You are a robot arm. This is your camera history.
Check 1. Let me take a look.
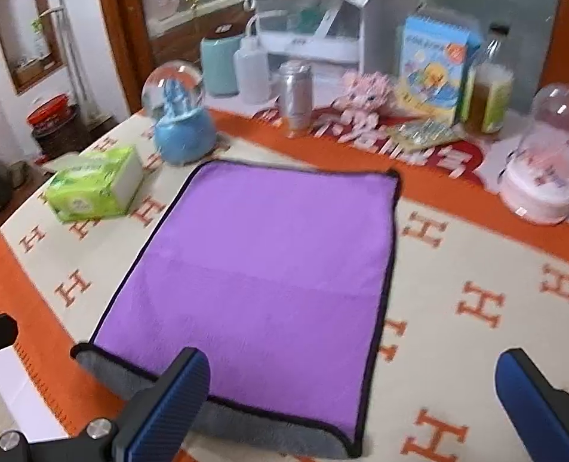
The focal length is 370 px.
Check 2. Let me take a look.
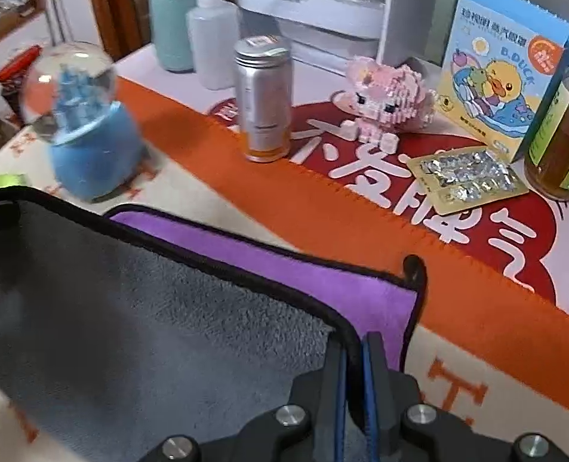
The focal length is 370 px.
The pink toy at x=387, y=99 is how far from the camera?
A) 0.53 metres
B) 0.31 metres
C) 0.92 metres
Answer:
B) 0.31 metres
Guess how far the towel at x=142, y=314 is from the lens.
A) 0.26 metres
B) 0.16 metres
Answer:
B) 0.16 metres
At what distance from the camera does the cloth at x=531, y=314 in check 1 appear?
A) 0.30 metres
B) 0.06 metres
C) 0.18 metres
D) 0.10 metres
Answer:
A) 0.30 metres
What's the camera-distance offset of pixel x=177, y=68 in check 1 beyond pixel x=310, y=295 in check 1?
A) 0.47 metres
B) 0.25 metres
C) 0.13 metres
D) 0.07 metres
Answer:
C) 0.13 metres
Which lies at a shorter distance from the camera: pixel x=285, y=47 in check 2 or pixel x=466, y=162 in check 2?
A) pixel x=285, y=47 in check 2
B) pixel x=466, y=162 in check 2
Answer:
A) pixel x=285, y=47 in check 2
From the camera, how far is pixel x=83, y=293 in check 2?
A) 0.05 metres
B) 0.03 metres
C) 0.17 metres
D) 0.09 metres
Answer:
C) 0.17 metres
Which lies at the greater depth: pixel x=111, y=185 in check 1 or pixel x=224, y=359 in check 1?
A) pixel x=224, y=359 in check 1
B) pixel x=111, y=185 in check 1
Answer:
B) pixel x=111, y=185 in check 1
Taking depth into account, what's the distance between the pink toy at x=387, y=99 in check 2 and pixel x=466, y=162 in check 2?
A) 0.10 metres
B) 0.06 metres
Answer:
A) 0.10 metres
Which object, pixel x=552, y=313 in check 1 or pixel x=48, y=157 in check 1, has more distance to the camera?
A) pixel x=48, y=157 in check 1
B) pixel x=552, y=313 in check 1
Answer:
A) pixel x=48, y=157 in check 1
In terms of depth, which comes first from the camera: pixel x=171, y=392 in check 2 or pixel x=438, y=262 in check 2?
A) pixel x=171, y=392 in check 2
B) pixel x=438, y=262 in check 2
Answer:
A) pixel x=171, y=392 in check 2
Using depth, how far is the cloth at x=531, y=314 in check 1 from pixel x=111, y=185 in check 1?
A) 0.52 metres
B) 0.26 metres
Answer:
A) 0.52 metres
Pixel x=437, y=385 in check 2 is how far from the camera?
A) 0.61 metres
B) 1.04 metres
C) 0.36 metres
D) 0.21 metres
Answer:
D) 0.21 metres
